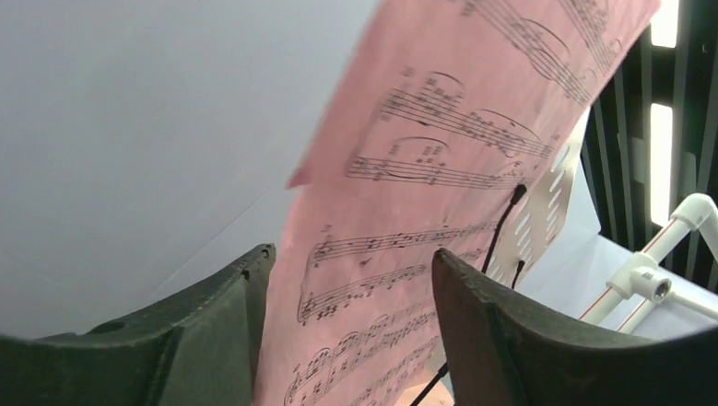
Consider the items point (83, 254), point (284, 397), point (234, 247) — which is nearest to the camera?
point (284, 397)

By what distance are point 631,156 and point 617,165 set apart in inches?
6.72

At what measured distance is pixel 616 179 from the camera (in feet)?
9.167

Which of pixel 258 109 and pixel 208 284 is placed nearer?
pixel 208 284

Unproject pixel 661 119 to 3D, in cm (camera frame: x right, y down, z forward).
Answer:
(161.3, -44.7, 210.9)

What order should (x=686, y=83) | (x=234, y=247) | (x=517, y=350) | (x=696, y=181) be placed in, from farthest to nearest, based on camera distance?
(x=696, y=181) > (x=686, y=83) > (x=234, y=247) > (x=517, y=350)

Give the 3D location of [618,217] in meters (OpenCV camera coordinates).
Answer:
(2.036, 0.116, 3.097)

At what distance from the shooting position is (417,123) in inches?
4.82

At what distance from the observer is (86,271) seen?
1.493 feet

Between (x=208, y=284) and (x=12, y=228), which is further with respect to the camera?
(x=12, y=228)

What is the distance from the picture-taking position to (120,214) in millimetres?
446

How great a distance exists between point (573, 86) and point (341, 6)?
34.7 cm

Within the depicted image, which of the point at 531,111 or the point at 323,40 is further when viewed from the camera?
the point at 323,40

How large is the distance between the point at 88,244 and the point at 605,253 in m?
1.081

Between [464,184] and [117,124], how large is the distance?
38.2 centimetres

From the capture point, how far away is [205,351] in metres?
0.083

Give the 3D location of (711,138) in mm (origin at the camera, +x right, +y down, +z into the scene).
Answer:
(1738, -318, 1950)

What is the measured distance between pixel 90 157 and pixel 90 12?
0.140 meters

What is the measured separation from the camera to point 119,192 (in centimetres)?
43.4

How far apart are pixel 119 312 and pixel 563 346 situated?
0.567 metres

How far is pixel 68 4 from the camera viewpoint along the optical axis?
1.128 feet

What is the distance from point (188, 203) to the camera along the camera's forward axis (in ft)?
1.575

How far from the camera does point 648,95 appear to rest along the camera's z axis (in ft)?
6.774
